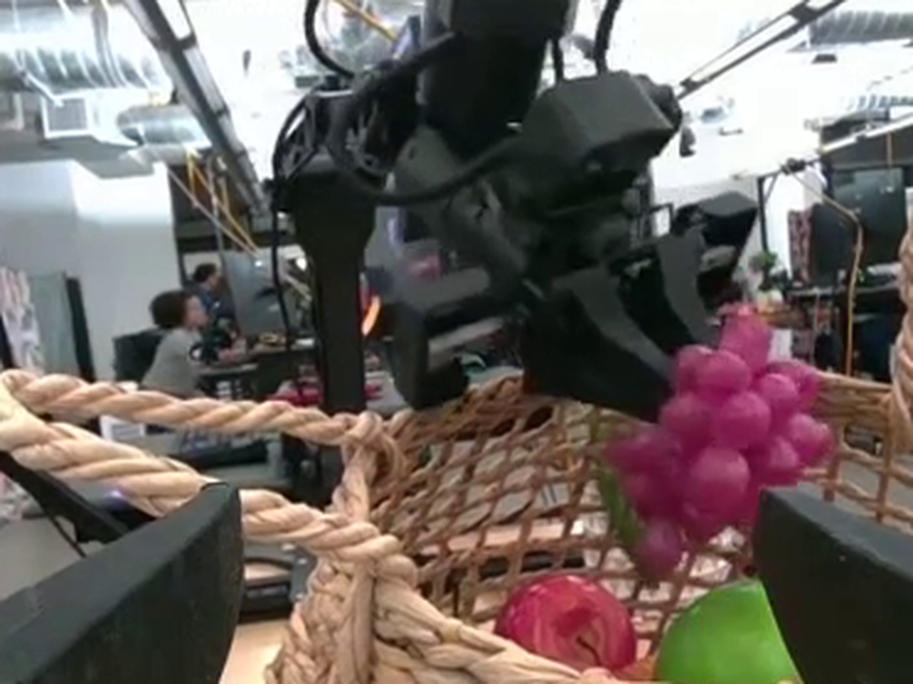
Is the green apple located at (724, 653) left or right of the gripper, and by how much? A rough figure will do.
Centering the tool tip on the green apple located at (724, 653) calls for a sideways translation of 95 mm to the right.
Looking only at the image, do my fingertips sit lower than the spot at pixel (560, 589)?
No.
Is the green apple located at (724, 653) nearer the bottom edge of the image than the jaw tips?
Yes.
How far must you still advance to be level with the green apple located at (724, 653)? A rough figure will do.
Along where the gripper points, the separation between its tips and the green apple located at (724, 653) is 143 mm.
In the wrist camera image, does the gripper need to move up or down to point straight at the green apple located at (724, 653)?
Aiming the end effector at the green apple located at (724, 653) requires, in the camera image, a move down.
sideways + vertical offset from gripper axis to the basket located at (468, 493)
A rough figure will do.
Aligning the claw with the basket located at (468, 493) in the gripper frame takes 5 mm to the right and 138 mm down.
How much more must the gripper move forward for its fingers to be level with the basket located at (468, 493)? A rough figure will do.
The forward distance from the fingertips along the approach axis to the basket is 261 mm.
